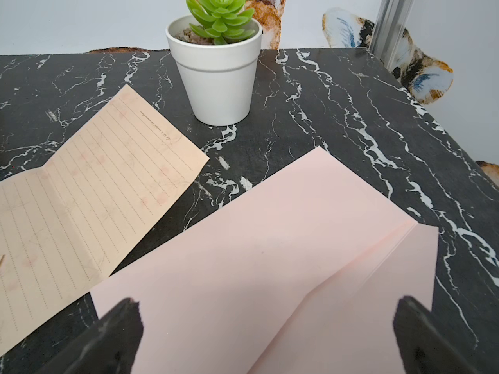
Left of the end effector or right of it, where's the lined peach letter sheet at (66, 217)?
left

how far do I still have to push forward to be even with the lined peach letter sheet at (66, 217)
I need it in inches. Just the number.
3.9

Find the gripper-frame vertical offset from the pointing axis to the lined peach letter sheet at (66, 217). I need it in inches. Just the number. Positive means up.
-1.5

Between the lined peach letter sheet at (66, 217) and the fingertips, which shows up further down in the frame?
the fingertips

